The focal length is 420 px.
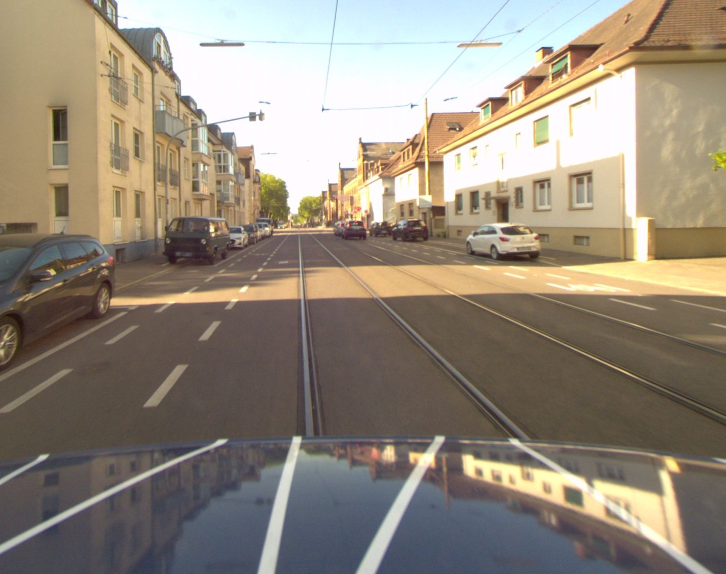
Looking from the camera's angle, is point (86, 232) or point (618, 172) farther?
point (618, 172)

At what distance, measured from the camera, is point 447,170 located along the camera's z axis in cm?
3255

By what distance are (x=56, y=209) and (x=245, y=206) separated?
3973cm

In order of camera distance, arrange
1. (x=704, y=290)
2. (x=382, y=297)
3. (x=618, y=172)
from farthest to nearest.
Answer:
(x=618, y=172) → (x=704, y=290) → (x=382, y=297)

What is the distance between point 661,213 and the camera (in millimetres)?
15654

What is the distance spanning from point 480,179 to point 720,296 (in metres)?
17.6

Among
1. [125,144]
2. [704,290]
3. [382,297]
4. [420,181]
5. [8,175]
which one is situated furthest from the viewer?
[420,181]

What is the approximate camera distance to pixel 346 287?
1105 cm

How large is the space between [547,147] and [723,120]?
240 inches

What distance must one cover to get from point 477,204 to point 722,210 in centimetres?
1335

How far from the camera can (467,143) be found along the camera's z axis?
28.3m

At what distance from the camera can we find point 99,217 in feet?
43.4

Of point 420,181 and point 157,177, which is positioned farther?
point 420,181

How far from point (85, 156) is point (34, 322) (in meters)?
10.7

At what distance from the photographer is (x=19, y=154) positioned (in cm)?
1235

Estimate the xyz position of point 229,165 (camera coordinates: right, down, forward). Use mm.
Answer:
(-12893, -11511, 37615)

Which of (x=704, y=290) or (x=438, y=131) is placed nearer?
(x=704, y=290)

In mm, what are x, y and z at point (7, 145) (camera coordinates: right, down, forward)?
(-12235, -4738, 12235)

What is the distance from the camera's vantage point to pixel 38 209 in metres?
12.8

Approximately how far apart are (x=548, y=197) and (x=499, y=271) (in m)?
7.73

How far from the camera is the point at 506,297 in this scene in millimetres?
9842

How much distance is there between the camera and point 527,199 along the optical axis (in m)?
22.0

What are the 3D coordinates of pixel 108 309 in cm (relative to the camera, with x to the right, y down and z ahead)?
(-474, 44, 728)
